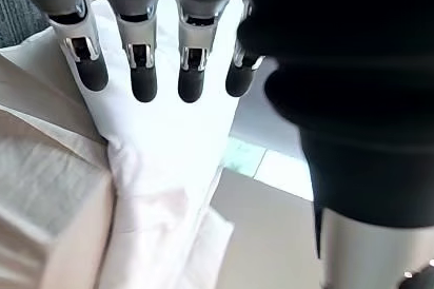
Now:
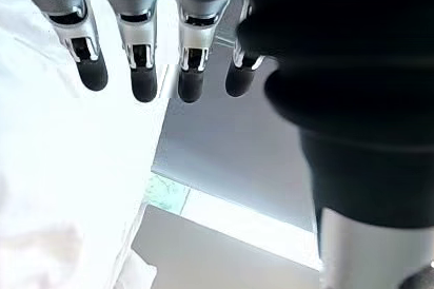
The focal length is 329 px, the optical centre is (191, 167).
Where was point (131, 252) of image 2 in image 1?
[209, 210]
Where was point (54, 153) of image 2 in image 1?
[169, 132]
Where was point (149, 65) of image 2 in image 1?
on the gripper
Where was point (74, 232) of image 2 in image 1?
[184, 193]
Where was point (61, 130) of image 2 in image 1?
[172, 113]
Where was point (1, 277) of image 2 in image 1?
[141, 223]
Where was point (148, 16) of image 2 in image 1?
on the gripper
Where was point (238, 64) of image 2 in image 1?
on the gripper
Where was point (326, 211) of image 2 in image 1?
on the gripper
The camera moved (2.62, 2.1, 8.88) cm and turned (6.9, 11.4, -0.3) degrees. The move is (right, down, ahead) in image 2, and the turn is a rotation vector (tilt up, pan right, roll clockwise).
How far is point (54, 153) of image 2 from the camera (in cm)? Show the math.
Same point in image 1: (169, 132)
Lens distortion: small
Without the rotation = (169, 132) rotated by (-6.9, -11.4, 0.3) degrees = (102, 171)
Disparity in x = 102 - 54 = 48 px
Pixels from centre = 102 - 191 = -89 px
Depth = (focal length * move right - pixels from centre * move ahead) / disparity = (329 * 2.62 - (-89) * 8.88) / 48 = (861.98 - (-790.32)) / 48 = 1652.3 / 48 = 34.4 cm
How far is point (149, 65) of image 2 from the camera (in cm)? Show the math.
Same point in image 1: it moves with the camera, so can't triangulate
Depth: about 15.7 cm
